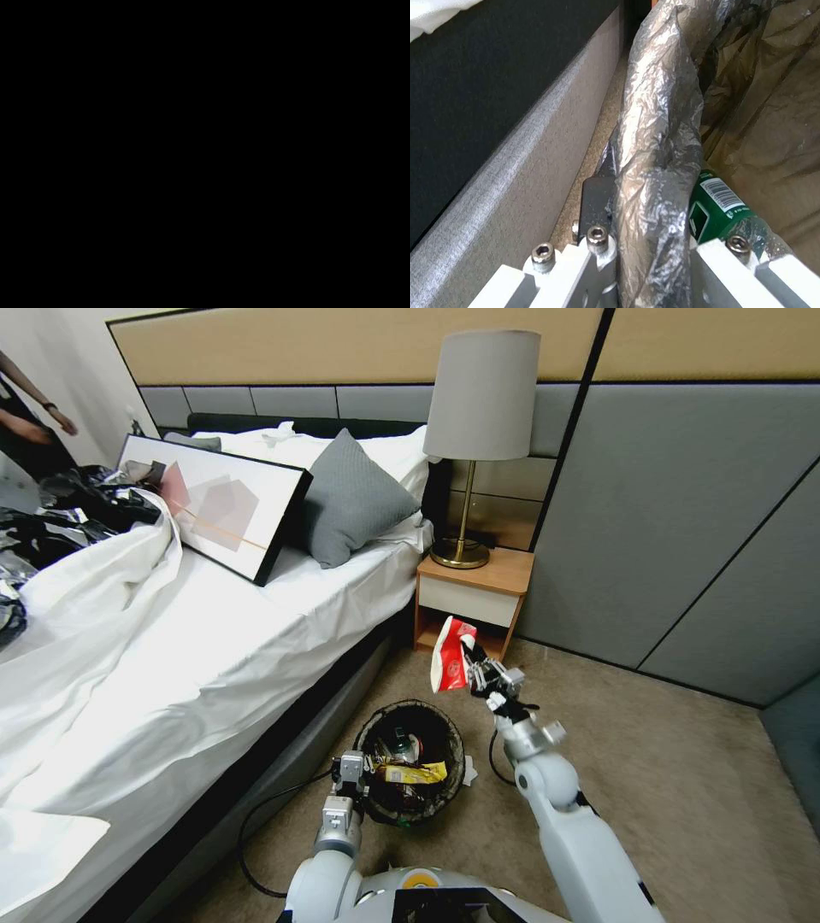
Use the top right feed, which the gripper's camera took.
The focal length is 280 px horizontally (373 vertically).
Q1. How much farther from the camera is the surface at (504, 146) than the surface at (474, 110)? Give it in cm.
A1. 9.4 centimetres

Q2. How much farther from the camera is the surface at (452, 217) than the surface at (452, 34)? Give it in cm.
A2. 8.2 centimetres

Q3. How much farther from the camera is the surface at (537, 219) than the surface at (430, 92)? Give it in cm.
A3. 28.3 centimetres

Q4. For this image, determine the depth of the surface at (469, 249). Give it in cm.
A4. 40.9 centimetres

Q5. How far is the surface at (452, 217) away from the surface at (430, 92)? Give it in cm.
A5. 15.0 centimetres

Q6. How far off is the surface at (504, 146) from the surface at (469, 249)? Give it in cm.
A6. 13.4 centimetres

